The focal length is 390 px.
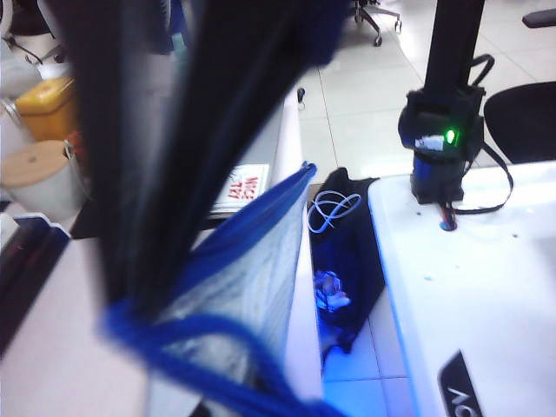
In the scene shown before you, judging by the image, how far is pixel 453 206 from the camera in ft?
1.585

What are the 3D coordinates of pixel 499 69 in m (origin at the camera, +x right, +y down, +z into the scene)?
(1.289, -0.843, 2.392)

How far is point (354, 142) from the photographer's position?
2130 millimetres

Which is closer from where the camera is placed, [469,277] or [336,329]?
[469,277]

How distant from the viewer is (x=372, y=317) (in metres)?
1.269

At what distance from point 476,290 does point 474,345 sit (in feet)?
0.205

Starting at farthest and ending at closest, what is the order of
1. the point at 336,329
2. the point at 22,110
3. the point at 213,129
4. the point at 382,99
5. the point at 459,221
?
1. the point at 382,99
2. the point at 336,329
3. the point at 22,110
4. the point at 459,221
5. the point at 213,129

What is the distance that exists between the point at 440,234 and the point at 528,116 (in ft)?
2.574

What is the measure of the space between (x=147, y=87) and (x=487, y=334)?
38.0 centimetres

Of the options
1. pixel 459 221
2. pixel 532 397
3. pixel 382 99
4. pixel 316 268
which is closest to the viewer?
pixel 532 397

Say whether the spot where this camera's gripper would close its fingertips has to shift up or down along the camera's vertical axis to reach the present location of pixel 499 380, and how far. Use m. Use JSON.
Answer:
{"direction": "down", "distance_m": 0.103}

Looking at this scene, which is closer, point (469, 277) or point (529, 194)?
point (469, 277)

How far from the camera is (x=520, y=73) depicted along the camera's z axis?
2332 mm

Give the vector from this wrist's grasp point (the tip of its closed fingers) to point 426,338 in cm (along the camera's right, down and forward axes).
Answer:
(13.8, 8.0, 26.7)

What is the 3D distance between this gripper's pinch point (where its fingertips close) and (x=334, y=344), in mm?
1171

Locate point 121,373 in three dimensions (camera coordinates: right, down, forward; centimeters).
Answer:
(-15.3, 15.3, 36.9)

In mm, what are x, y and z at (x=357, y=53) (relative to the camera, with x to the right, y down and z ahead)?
(561, -1216, 3082)

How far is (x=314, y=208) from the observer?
105.5cm

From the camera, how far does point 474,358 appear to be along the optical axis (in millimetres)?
343

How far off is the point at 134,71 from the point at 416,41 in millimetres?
3418

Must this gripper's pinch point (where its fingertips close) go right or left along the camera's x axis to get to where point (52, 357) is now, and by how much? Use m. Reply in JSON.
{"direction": "left", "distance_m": 0.220}

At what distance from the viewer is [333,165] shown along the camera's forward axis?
1987mm

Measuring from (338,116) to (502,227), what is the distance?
78.35 inches

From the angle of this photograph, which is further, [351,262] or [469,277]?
[351,262]

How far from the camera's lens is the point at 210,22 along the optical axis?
63mm

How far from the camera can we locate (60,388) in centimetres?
36.4

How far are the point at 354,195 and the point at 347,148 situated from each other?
1.079m
